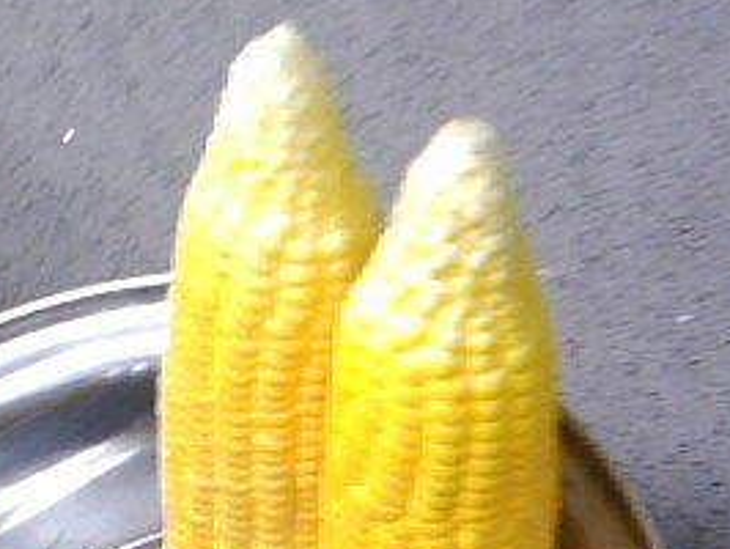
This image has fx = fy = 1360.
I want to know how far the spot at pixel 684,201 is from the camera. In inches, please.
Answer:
19.0
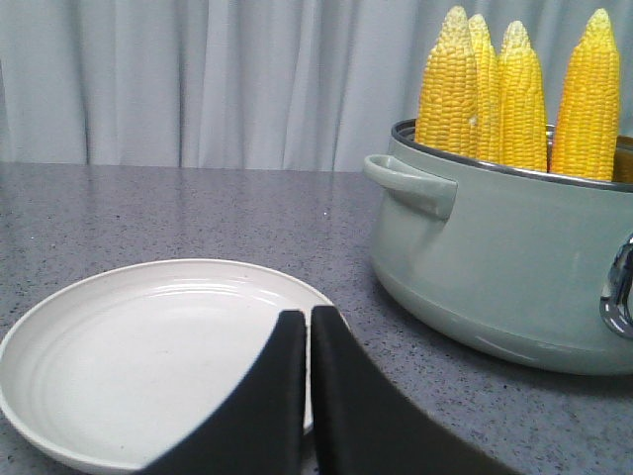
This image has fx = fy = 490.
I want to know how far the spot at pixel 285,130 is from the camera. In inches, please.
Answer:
30.2
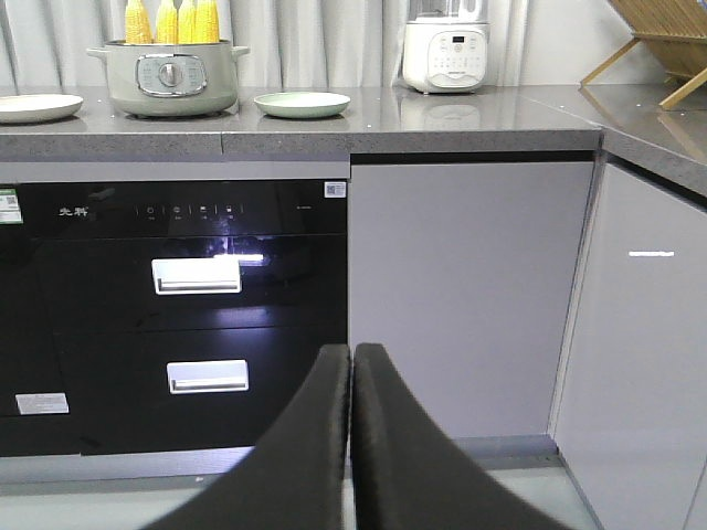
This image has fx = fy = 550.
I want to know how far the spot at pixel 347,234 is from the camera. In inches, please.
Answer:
41.6
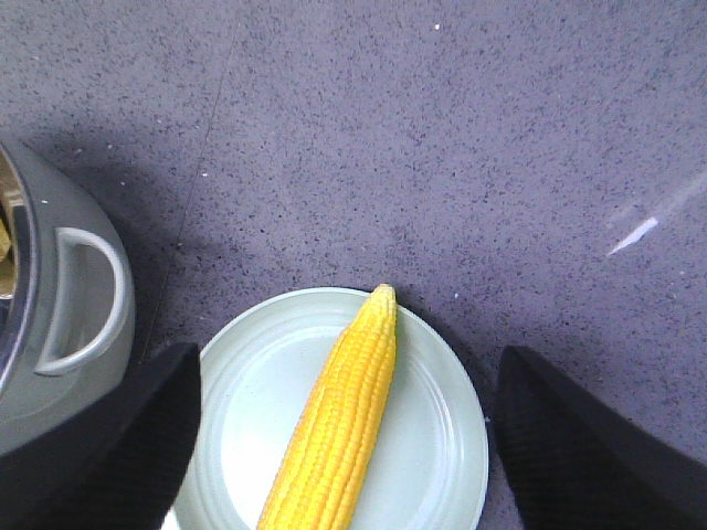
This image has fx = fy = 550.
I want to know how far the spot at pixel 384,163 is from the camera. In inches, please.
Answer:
16.7
